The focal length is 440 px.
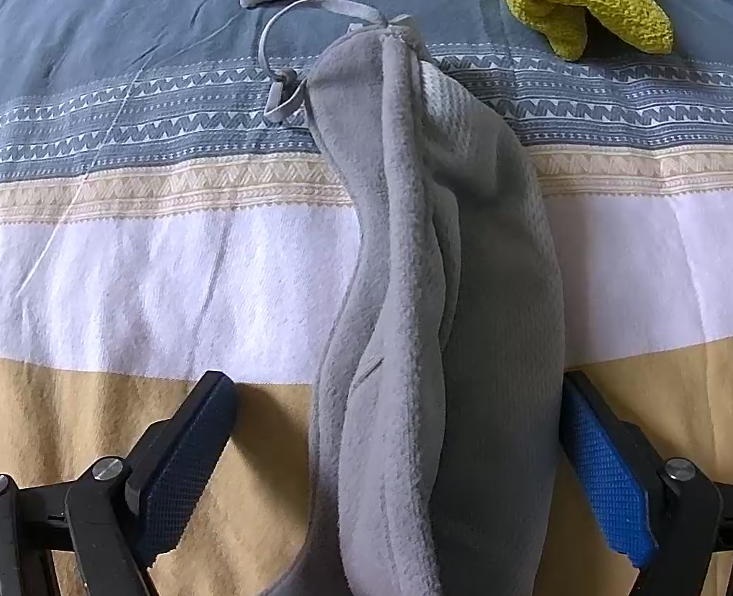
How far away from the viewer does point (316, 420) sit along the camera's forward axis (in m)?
0.103

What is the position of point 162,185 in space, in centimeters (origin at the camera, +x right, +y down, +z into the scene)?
(-6.6, -3.5, 12.8)

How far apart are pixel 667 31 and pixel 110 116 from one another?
213mm

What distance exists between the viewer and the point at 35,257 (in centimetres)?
12.2

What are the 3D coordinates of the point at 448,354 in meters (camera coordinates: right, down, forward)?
(0.017, 0.012, 0.091)

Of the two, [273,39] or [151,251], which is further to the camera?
[273,39]

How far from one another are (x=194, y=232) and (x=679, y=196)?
154mm

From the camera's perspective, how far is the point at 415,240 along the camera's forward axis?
81 millimetres

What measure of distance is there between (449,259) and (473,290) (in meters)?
0.011

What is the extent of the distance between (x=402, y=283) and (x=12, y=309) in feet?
0.433

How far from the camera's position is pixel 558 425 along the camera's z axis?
0.096 meters

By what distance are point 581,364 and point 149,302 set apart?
0.118 metres

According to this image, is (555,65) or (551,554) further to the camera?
(555,65)

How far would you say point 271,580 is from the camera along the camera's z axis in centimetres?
9.2

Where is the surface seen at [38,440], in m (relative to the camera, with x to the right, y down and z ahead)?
(-0.100, 0.045, 0.103)

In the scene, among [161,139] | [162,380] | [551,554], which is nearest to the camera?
[551,554]

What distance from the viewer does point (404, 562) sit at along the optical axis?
0.069m

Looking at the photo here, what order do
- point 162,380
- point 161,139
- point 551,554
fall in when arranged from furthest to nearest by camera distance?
point 161,139 → point 162,380 → point 551,554

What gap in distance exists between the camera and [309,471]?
0.100 metres

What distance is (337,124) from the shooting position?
4.72 inches

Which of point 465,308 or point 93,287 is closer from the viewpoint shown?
point 465,308

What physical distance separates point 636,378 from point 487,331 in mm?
48

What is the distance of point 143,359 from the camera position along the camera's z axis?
111 mm
